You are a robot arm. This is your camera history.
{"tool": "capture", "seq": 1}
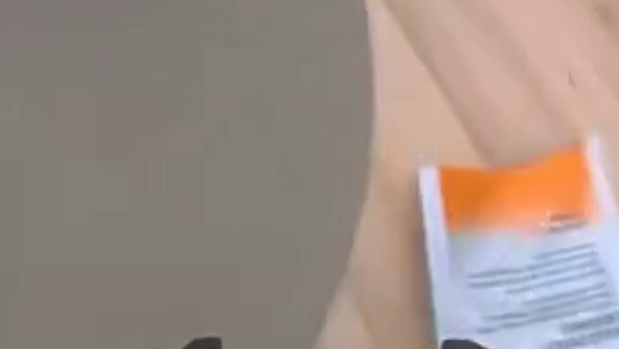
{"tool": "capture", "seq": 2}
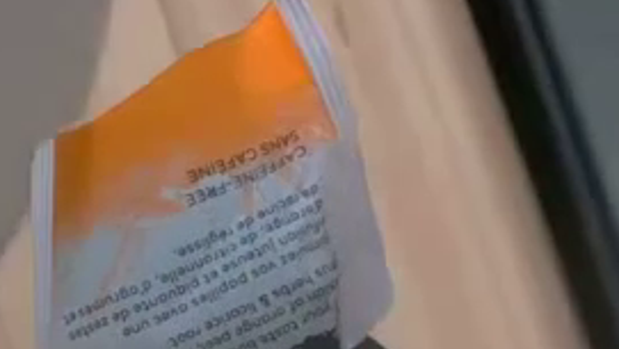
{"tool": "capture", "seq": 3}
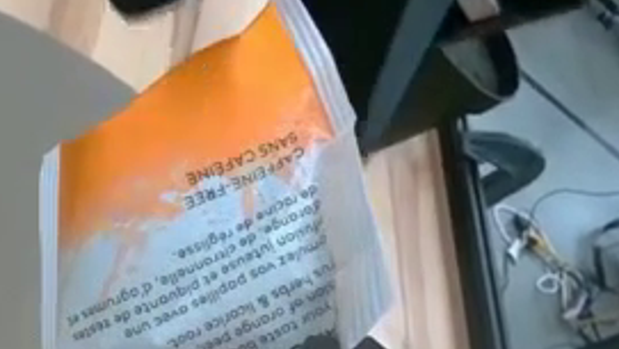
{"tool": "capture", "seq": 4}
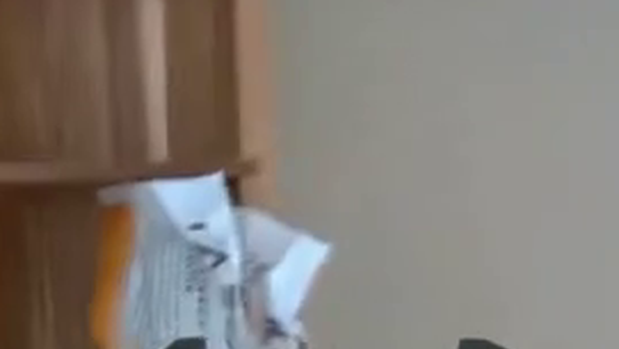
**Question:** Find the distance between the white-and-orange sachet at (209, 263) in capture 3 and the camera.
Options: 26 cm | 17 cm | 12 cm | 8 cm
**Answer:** 12 cm

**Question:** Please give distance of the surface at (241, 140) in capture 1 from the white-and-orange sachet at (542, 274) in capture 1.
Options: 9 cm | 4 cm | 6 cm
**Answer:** 9 cm

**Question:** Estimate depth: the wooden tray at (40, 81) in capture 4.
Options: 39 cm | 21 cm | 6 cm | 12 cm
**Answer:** 21 cm

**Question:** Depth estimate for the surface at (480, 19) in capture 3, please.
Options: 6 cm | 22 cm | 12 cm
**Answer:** 22 cm

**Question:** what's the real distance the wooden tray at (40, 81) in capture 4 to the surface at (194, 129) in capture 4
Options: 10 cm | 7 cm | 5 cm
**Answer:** 5 cm

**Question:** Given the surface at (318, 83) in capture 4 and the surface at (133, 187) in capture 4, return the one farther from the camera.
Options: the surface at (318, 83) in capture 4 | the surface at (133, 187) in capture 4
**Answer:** the surface at (318, 83) in capture 4

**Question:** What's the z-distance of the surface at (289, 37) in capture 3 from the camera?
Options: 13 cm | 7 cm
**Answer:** 13 cm

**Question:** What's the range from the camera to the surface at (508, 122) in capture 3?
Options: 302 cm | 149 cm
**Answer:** 302 cm

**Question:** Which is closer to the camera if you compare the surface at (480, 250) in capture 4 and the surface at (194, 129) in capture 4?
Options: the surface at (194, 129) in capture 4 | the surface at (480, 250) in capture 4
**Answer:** the surface at (194, 129) in capture 4

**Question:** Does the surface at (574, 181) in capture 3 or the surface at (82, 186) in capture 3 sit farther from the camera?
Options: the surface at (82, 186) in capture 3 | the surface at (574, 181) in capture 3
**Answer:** the surface at (574, 181) in capture 3

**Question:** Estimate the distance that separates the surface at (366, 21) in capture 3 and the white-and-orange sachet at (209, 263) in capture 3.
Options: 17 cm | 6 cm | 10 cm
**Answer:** 6 cm

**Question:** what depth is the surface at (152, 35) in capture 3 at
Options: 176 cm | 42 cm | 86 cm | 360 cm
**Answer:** 42 cm

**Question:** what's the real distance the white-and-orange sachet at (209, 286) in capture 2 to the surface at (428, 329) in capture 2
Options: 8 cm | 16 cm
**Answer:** 16 cm

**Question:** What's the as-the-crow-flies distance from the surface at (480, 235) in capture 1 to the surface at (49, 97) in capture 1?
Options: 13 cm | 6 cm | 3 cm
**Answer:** 13 cm

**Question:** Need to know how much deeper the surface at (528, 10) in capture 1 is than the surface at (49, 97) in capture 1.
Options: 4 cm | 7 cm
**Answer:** 4 cm

